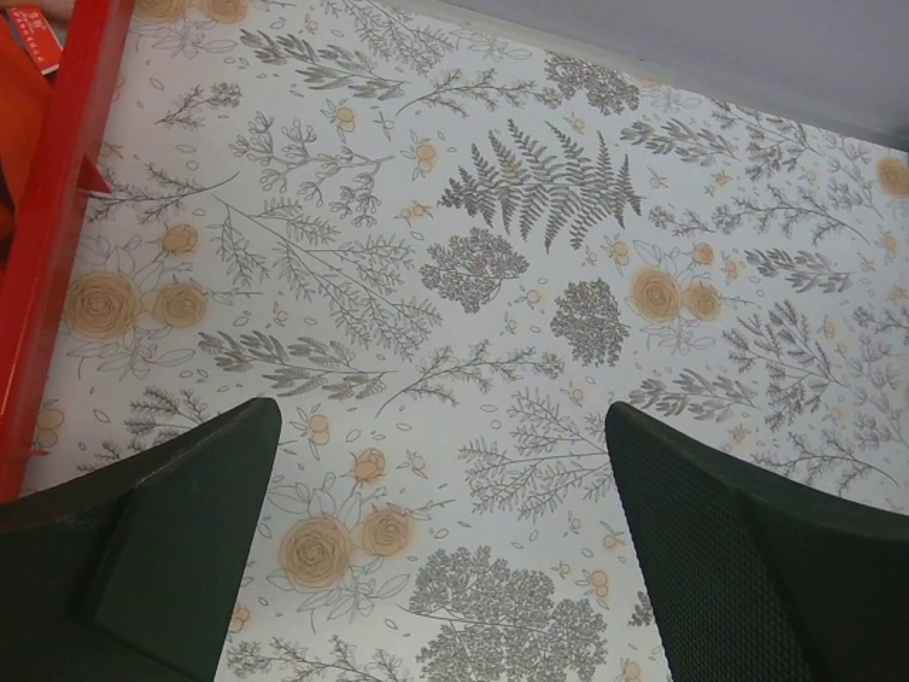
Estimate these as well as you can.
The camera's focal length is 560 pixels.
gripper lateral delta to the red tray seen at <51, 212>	16.8 centimeters to the left.
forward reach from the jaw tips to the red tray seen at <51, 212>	11.3 centimeters.
